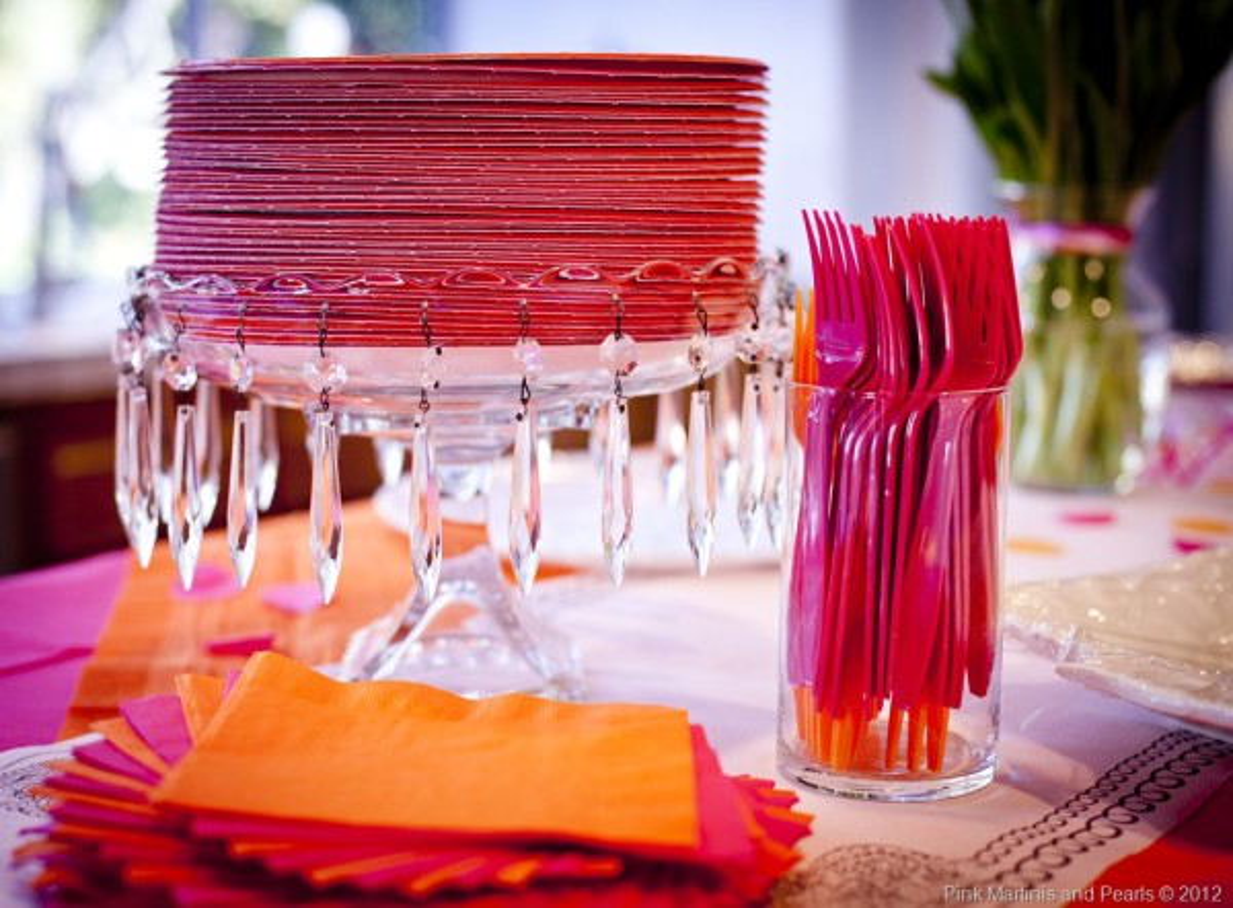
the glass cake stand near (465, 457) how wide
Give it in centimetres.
Roughly 24.2 cm.
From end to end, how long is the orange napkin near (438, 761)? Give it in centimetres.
Roughly 16.2 cm.
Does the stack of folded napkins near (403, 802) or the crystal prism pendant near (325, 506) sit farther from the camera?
The crystal prism pendant.
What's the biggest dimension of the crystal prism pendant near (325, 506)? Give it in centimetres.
Roughly 7.0 cm.
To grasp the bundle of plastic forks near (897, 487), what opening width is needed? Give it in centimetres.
Roughly 7.1 cm.
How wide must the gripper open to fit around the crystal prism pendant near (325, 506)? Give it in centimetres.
Roughly 1.2 cm.
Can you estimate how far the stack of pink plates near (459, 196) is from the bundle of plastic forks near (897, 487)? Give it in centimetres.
Roughly 19.3 cm.
